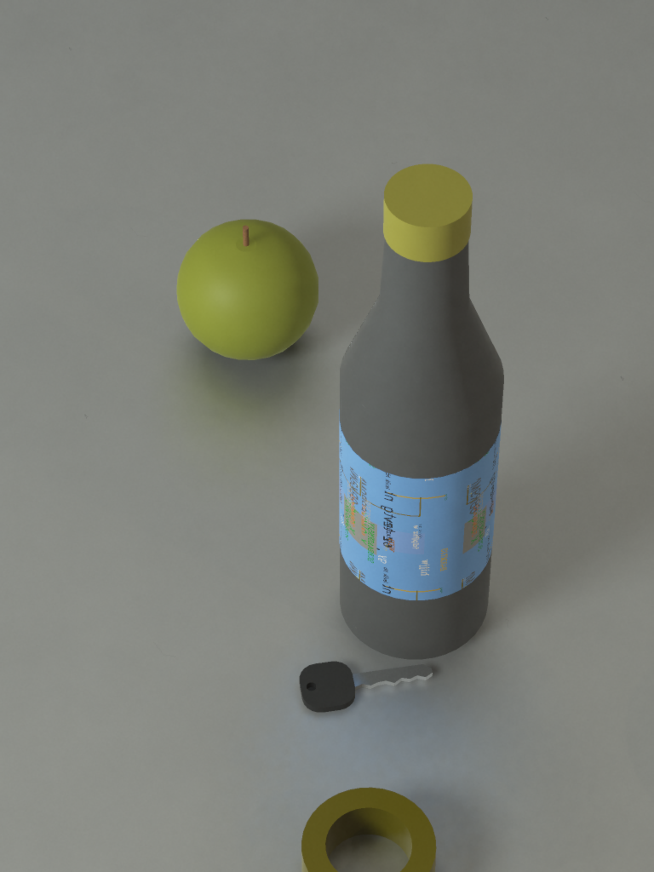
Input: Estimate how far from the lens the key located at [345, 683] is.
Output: 106.5 cm.
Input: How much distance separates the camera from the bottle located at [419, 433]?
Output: 96.8 cm.
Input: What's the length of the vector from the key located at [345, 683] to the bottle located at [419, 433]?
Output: 14.0 cm.
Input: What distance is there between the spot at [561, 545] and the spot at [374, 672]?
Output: 10.1 cm.
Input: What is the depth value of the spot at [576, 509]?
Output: 112.4 cm.
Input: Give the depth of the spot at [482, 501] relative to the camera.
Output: 101.6 cm.
